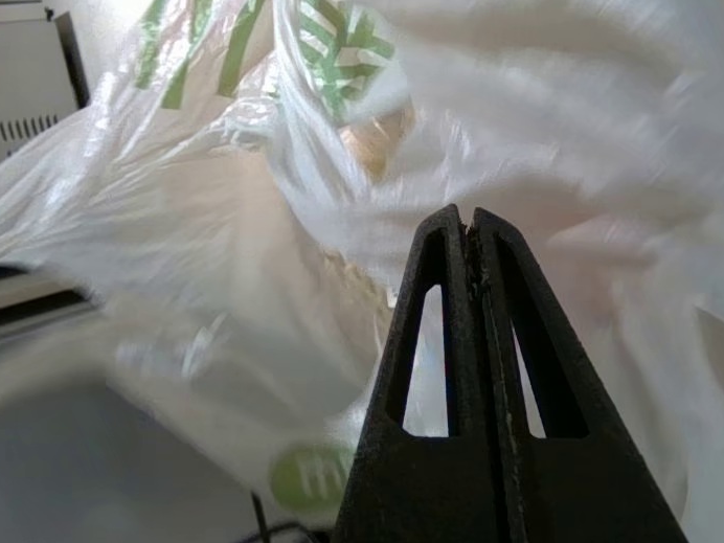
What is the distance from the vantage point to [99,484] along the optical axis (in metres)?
0.914

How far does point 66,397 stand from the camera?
0.873 meters

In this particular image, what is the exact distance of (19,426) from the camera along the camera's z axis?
847 millimetres

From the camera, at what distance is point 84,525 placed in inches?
35.79

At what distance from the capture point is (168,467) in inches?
37.93

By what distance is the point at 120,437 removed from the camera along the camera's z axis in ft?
3.014

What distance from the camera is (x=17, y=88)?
920mm

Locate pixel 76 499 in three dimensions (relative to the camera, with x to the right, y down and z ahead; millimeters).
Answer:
(-358, 287, 899)

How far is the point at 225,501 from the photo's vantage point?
3.343ft

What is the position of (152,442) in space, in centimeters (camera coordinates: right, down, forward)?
(-27.7, 22.6, 94.2)

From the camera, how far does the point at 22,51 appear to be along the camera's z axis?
0.914m

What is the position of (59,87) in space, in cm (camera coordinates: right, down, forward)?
(-40.9, -25.3, 95.1)
